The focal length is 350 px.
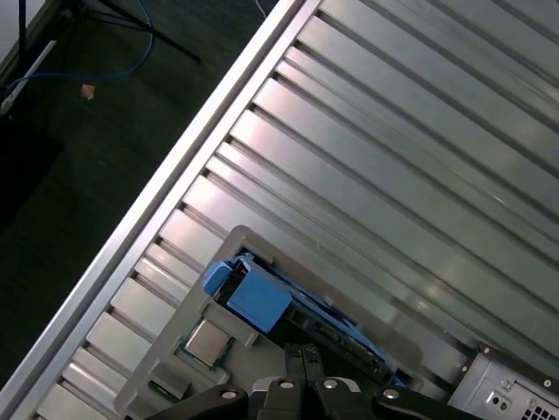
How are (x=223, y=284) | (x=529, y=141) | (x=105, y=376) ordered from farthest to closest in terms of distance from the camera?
(x=529, y=141) → (x=105, y=376) → (x=223, y=284)

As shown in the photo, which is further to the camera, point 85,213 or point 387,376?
point 85,213

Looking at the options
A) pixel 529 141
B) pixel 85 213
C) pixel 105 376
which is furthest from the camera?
pixel 85 213

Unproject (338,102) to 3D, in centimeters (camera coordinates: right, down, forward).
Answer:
(5.7, -10.8, 33.6)

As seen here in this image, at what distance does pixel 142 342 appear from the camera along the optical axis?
318 mm

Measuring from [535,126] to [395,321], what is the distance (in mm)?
237

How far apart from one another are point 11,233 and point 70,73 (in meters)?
0.552

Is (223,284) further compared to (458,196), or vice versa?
(458,196)

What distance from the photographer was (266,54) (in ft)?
1.115

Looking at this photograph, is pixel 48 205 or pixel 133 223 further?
pixel 48 205

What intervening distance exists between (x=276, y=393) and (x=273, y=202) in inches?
9.22

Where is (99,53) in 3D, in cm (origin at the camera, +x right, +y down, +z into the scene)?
(-60.0, -53.0, 113.4)

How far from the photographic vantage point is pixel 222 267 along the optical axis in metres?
0.169

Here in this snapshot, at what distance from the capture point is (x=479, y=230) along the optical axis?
33.1cm

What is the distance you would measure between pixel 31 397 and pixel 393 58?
1.542 feet

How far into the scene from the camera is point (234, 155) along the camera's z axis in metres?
0.332

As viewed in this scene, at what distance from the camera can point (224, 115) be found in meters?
0.333

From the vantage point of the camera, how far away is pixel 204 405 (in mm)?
99

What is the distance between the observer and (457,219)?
33.1 centimetres

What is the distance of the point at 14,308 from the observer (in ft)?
3.589

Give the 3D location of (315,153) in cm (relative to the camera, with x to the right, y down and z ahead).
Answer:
(3.5, -5.8, 33.4)

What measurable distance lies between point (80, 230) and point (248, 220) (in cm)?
98.8

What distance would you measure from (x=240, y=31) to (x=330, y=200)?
1.036 meters
